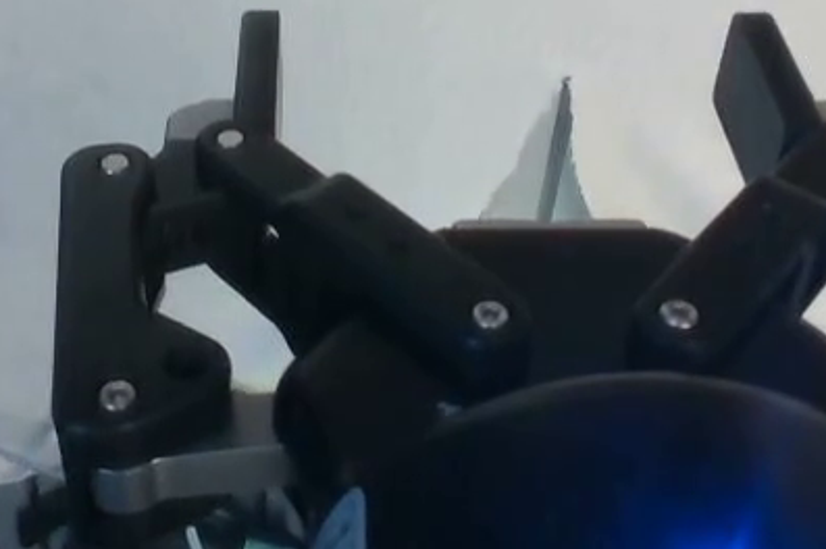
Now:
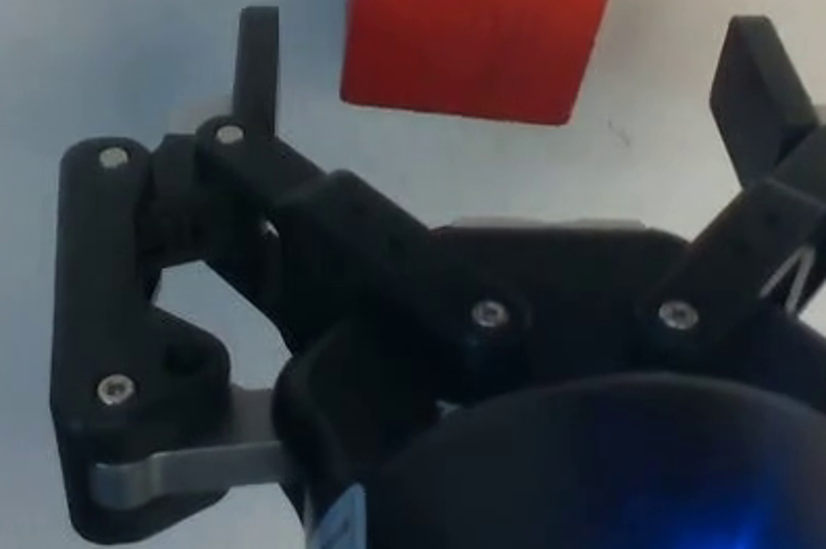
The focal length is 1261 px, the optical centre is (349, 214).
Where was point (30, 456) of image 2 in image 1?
[58, 152]
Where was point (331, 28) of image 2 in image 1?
out of view
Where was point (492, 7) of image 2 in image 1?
out of view
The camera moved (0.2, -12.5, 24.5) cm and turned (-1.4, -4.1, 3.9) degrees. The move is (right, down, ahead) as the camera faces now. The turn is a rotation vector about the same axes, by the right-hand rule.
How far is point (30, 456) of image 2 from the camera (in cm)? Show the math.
Same point in image 1: (58, 152)
Lens distortion: small
Corrected for the turn = (58, 152) rotated by (1.4, 4.1, -3.9) degrees = (147, 139)
Parallax in y = 139 − 456 = -317 px
Pixels from centre = 139 − 214 = -75 px
Depth = (focal length × move down − pixels from centre × move ahead) / parallax = (1261 × (-12.5) − (-75) × 24.5) / (-317) = (-15762.5 − (-1837.5)) / (-317) = -13925 / (-317) = 43.9 cm
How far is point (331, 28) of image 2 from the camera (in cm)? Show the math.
Same point in image 1: out of view, so can't triangulate
Estimated depth ≈ 31.1 cm
